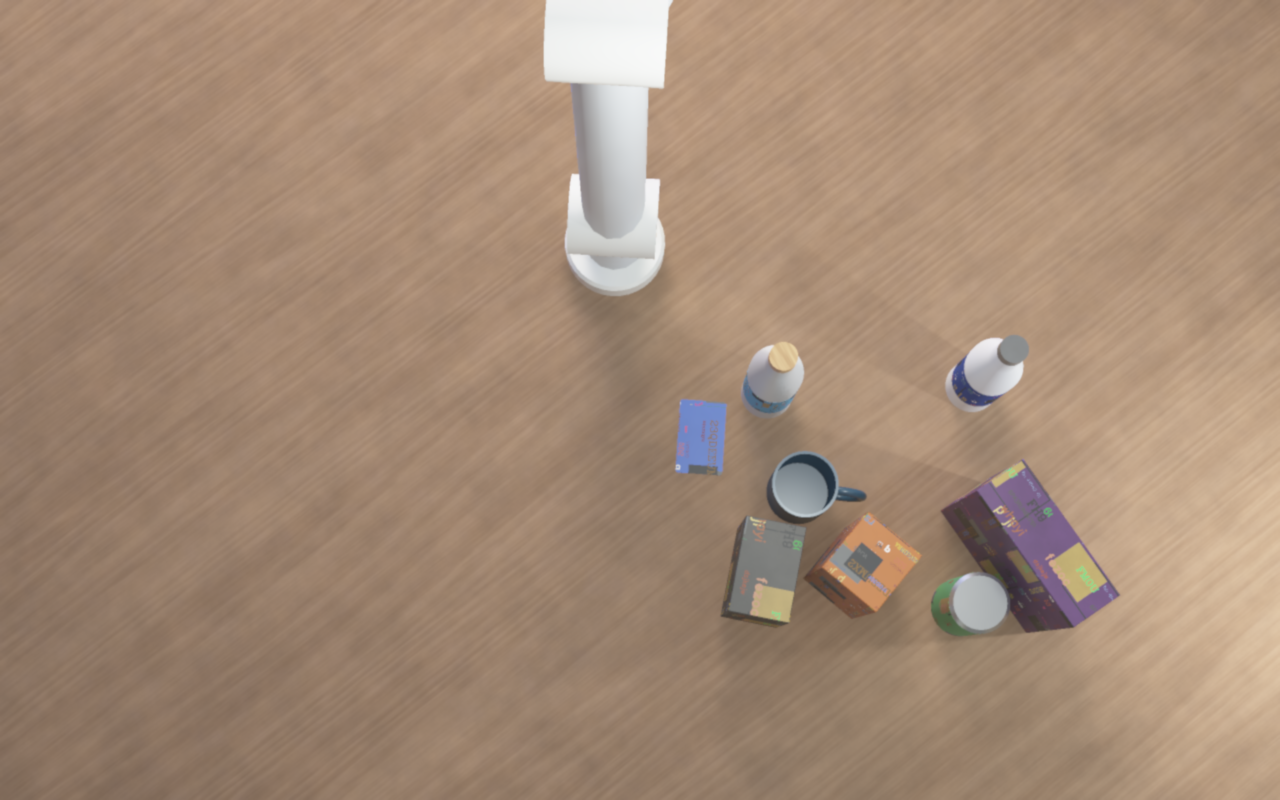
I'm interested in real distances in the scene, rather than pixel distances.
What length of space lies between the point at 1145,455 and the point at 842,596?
423 mm

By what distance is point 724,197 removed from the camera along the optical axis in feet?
6.623

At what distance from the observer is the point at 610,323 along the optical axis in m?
1.993

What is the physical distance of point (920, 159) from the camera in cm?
202.7

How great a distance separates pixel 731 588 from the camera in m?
1.799

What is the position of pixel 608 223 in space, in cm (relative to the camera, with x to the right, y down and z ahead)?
(-3.3, -18.6, 178.2)

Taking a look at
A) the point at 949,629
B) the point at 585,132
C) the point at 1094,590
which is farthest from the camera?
the point at 949,629

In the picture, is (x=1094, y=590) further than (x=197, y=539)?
No

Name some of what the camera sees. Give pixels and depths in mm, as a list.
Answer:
- can (970, 604): 1820 mm
- box (763, 572): 1780 mm

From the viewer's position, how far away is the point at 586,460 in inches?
77.44

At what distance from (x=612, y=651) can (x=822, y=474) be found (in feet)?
1.033

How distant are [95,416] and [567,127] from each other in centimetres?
65.0

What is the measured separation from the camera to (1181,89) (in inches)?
80.39

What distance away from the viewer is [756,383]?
6.012 feet

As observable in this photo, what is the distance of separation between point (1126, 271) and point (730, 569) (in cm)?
59.2

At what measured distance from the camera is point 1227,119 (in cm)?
203.6

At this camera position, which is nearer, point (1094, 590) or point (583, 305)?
point (1094, 590)

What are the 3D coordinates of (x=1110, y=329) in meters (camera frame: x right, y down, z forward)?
(0.553, -0.083, 1.994)
